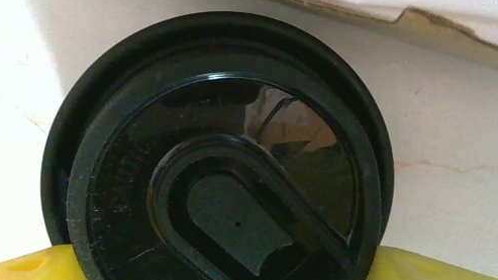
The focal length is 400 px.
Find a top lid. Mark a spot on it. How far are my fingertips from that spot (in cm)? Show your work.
Where the fingertips would meet: at (227, 267), depth ≈ 9.4 cm
Top lid: at (223, 206), depth ≈ 8.5 cm
Forward = object depth − fingertip depth = 8.5 − 9.4 = -0.9 cm
Right of the fingertips ≈ -0.1 cm
Down from the fingertips ≈ -1.6 cm
Distance = √(forward² + right² + down²) = √((-0.9)² + (-0.1)² + (-1.6)²) = 1.8 cm
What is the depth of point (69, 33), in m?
0.13
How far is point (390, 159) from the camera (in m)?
0.10
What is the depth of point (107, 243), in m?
0.09
